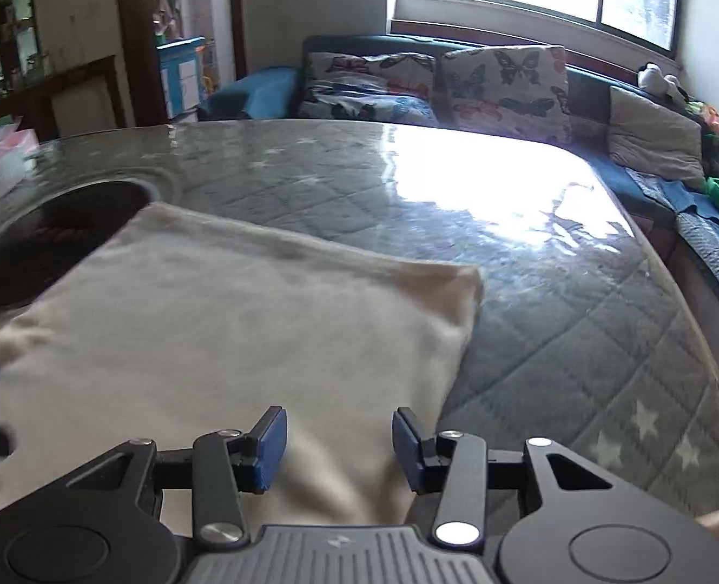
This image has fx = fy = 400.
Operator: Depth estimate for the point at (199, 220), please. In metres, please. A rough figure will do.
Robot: around 0.32 m
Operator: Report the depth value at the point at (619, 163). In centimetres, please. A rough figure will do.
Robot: around 153 cm
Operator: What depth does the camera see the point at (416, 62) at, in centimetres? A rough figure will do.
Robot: around 164 cm
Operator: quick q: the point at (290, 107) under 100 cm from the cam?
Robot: no
